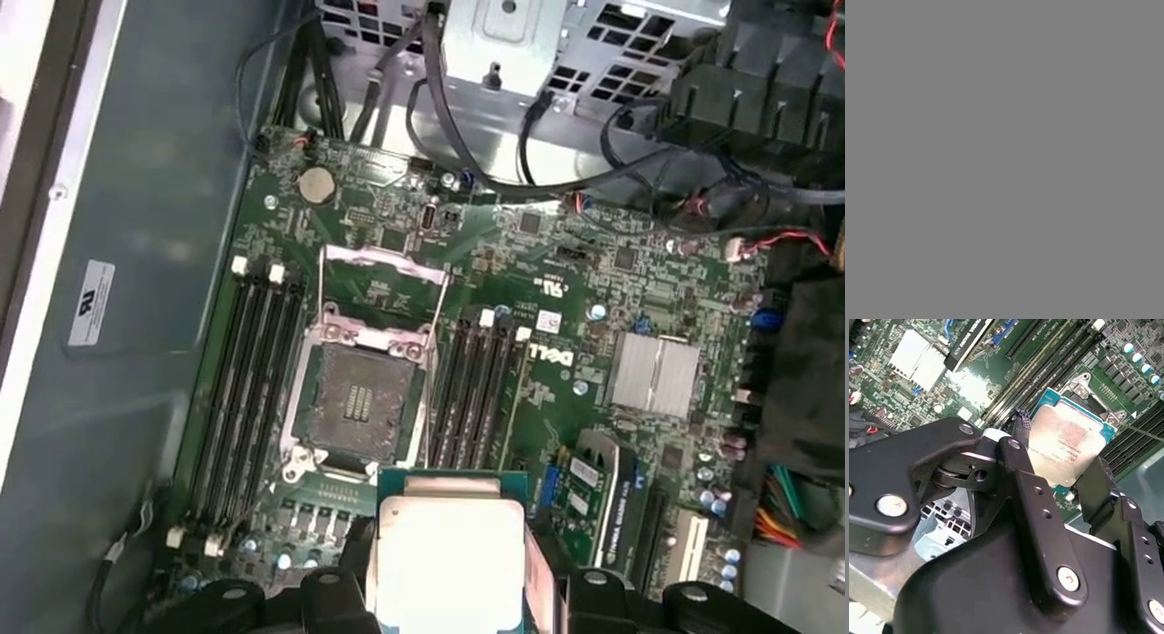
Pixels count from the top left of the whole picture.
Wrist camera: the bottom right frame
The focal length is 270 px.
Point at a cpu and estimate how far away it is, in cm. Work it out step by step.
Location: (1062, 450)
Edges: (1031, 421), (1091, 460)
Apparent span = sqrt((1091 - 1031)**2 + (460 - 421)**2) = 72 px
Real span ~ 4.2 cm
Depth = focal length * real span / apparent span = 270 * 4.2 / 72 = 15.8 cm
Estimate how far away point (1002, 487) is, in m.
0.10
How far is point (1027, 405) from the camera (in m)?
0.28
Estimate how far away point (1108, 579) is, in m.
0.08
